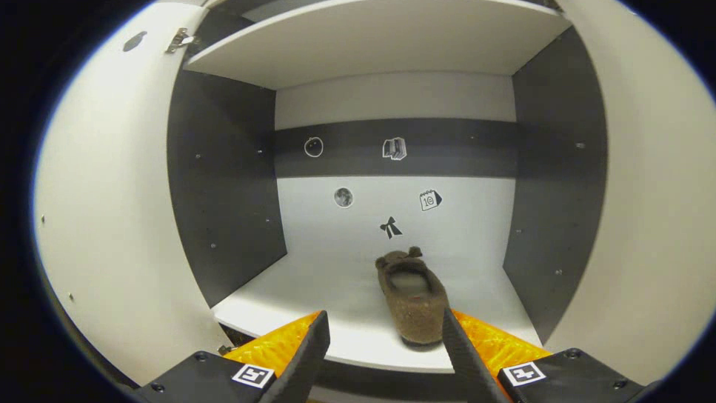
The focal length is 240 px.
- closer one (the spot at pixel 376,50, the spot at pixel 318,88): spot at pixel 376,50
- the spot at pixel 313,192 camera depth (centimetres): 49
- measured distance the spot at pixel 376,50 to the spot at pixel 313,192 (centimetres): 33
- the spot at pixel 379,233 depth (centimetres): 47
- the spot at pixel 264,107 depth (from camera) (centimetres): 45
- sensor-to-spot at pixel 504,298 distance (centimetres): 30
